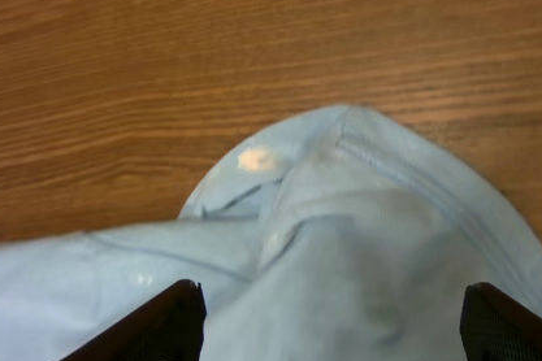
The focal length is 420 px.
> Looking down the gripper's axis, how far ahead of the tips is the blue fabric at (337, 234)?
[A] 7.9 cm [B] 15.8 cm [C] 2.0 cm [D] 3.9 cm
[A] 7.9 cm
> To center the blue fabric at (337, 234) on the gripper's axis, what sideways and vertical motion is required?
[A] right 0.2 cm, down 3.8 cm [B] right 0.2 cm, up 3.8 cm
[A] right 0.2 cm, down 3.8 cm
